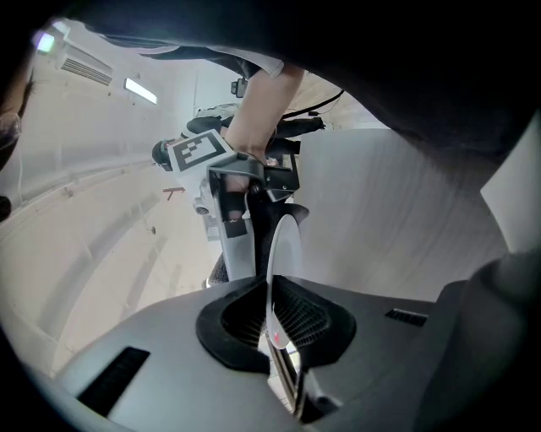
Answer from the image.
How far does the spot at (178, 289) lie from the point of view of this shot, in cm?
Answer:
404.7 cm.
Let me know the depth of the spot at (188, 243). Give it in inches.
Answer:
174.3 in.
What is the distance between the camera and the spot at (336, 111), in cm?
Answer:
120.0 cm.
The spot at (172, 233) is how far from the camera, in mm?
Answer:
4022 mm.
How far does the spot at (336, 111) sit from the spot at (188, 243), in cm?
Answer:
564.6 cm.
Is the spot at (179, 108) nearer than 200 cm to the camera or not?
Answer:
Nope.
